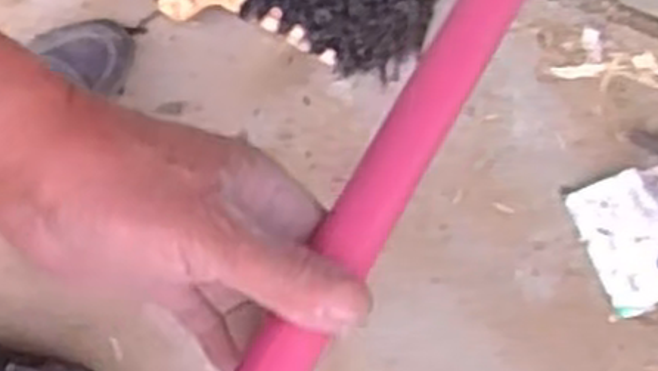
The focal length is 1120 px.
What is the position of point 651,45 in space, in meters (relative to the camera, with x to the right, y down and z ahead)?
(0.364, -0.160, 1.298)

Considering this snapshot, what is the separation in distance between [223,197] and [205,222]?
11 mm

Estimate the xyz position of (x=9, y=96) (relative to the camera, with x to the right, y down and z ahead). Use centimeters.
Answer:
(-10.3, -2.8, 35.5)

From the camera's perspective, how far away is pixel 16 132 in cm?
35.7

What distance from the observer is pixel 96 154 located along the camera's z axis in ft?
1.211

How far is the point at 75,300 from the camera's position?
125.1 centimetres

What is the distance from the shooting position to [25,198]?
0.374 metres

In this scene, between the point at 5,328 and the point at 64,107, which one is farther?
the point at 5,328

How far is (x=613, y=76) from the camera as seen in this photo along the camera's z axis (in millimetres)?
1295

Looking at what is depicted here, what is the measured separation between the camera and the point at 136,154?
14.82 inches

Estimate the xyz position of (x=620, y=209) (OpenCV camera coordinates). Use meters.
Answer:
(0.315, 0.025, 1.257)

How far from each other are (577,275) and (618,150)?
0.147 meters

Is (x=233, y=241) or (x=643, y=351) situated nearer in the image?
(x=233, y=241)

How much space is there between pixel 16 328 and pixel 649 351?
0.702 meters

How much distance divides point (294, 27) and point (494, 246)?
13.01 inches

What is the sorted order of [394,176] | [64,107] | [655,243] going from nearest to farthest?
[64,107] < [394,176] < [655,243]

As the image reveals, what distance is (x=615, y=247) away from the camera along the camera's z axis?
1266 mm

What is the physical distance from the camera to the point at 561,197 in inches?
50.32

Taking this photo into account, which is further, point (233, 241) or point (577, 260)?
point (577, 260)

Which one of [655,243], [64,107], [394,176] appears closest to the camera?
[64,107]

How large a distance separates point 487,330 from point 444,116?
859 millimetres

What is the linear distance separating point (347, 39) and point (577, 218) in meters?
0.323

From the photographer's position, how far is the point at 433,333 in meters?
1.265
